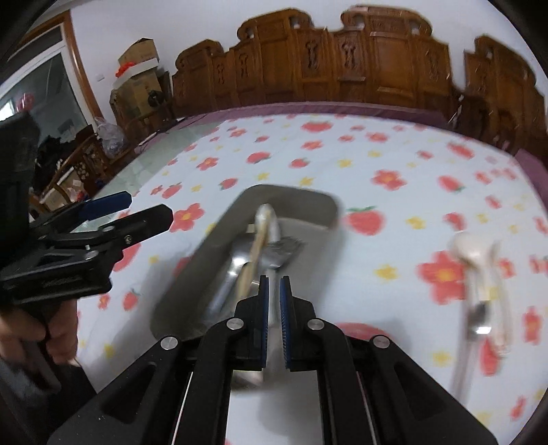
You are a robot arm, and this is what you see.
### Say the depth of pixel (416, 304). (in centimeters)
It's roughly 16.7 cm from the lens.

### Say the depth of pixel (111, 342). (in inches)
About 7.8 in from the camera.

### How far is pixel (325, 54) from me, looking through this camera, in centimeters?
86.1 cm from the camera.

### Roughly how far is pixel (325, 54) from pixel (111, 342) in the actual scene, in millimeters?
Close to 1435 mm.

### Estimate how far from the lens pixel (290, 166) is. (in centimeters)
37.7 cm.

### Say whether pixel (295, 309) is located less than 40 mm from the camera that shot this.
Nope.

